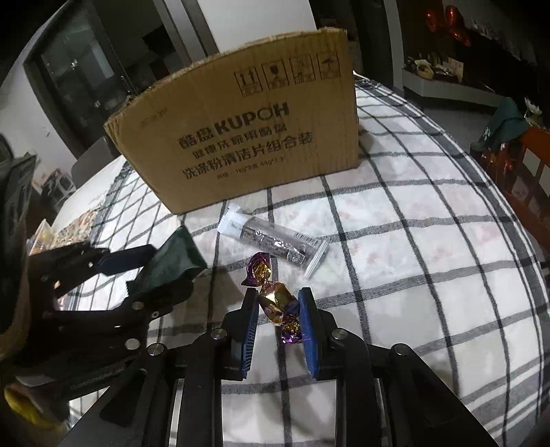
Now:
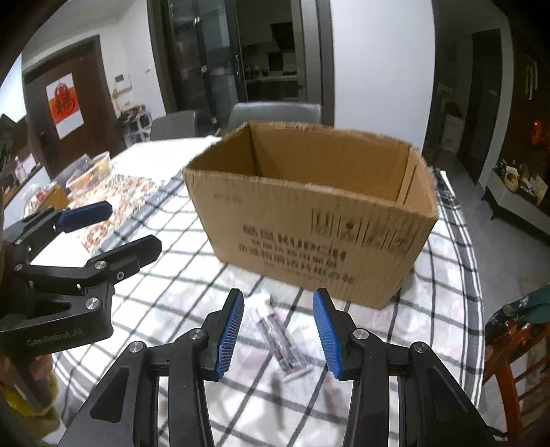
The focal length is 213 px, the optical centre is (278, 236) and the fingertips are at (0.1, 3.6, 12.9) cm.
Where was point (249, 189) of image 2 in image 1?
[170, 90]
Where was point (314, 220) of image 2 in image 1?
[240, 82]
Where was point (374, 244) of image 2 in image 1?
[307, 78]
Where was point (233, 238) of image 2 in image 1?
[176, 166]
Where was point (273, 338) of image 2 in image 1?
[266, 237]
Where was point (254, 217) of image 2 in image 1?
[185, 119]
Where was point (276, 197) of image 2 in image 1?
[197, 80]
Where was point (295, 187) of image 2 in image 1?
[210, 60]
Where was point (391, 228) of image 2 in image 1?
[311, 53]
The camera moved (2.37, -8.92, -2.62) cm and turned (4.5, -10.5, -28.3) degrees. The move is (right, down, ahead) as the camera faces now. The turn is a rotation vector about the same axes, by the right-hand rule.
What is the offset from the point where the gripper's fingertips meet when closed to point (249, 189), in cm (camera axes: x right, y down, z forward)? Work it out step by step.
Match in image 1: (170, 90)
Lens distortion: too large to triangulate
Estimated depth ≈ 16.8 cm
Right of the camera = (x - centre x) * depth / focal length = (249 - 278) * 16.8 / 213 = -2.3 cm
Down from the camera = (y - centre y) * depth / focal length = (189 - 236) * 16.8 / 213 = -3.7 cm
From the fingertips = (right, down, depth) - fingertips = (-2.3, -3.7, 16.8) - (0.1, 3.6, 12.9) = (-2.4, -7.3, 3.9) cm
Would the fingertips close on that exact spot? no
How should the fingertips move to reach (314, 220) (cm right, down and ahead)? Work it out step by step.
Match in image 1: (240, 82)
Lens distortion: too large to triangulate
Estimated depth ≈ 16.3 cm
Right of the camera = (x - centre x) * depth / focal length = (314 - 278) * 16.3 / 213 = 2.8 cm
Down from the camera = (y - centre y) * depth / focal length = (220 - 236) * 16.3 / 213 = -1.2 cm
From the fingertips = (right, down, depth) - fingertips = (2.8, -1.2, 16.3) - (0.1, 3.6, 12.9) = (2.7, -4.8, 3.4) cm
Would the fingertips close on that exact spot? no
